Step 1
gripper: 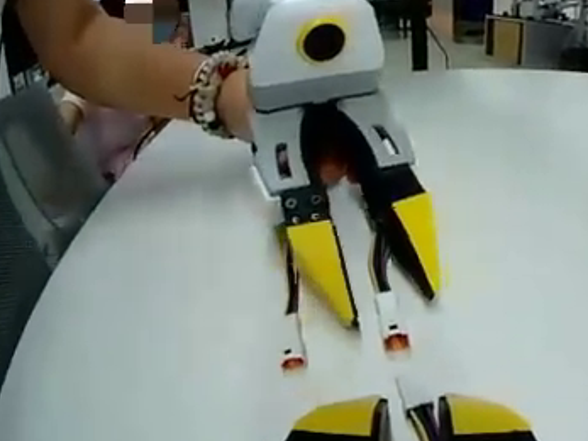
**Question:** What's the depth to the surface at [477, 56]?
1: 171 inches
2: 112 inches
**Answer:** 1

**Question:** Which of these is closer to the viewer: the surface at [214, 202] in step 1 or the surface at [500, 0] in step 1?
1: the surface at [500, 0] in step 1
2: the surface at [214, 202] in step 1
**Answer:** 2

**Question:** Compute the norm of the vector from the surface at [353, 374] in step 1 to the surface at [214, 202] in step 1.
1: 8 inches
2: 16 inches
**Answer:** 1

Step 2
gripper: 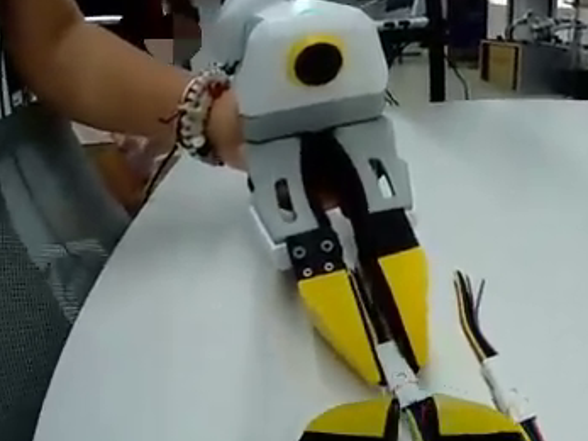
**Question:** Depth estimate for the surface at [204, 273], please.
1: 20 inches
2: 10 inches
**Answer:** 2

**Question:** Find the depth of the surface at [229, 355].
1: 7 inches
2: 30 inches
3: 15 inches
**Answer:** 1

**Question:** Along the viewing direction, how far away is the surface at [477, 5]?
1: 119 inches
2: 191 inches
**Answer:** 2

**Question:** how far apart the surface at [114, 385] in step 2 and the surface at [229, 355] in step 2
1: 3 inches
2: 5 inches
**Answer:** 1

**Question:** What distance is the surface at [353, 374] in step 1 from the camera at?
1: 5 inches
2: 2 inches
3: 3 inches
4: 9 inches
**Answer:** 1

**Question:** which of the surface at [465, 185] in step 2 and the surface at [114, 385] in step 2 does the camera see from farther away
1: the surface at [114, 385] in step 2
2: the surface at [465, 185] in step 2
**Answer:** 2

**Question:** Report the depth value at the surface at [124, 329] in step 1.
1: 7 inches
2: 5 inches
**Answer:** 1

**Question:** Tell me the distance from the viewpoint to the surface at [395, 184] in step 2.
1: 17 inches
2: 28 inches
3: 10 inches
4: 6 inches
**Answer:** 4

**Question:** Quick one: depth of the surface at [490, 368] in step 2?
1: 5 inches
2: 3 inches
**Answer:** 1

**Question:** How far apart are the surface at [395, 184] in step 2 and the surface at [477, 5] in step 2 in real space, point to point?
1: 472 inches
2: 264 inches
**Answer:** 2

